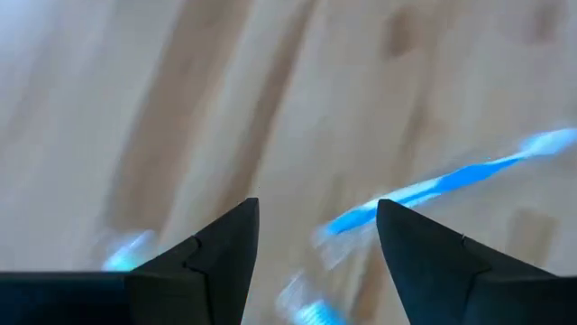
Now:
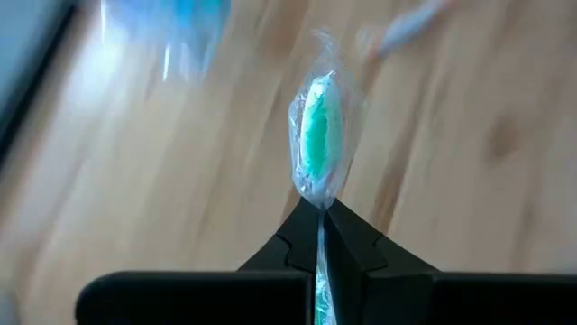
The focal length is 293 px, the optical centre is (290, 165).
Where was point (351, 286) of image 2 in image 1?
on the gripper
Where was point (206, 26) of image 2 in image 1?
out of view
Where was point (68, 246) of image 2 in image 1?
out of view
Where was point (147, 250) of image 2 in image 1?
out of view
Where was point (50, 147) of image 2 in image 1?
out of view
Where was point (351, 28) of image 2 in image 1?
out of view
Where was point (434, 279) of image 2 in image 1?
on the gripper
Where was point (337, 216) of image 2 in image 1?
on the gripper
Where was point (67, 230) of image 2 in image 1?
out of view
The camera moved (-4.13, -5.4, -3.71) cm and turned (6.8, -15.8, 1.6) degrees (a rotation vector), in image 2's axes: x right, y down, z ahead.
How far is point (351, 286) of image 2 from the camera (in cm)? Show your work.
Same point in image 1: it moves with the camera, so can't triangulate
Depth by eye ≈ 6.8 cm
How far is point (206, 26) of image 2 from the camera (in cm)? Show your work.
Same point in image 1: out of view, so can't triangulate
Depth by eye ≈ 31.0 cm
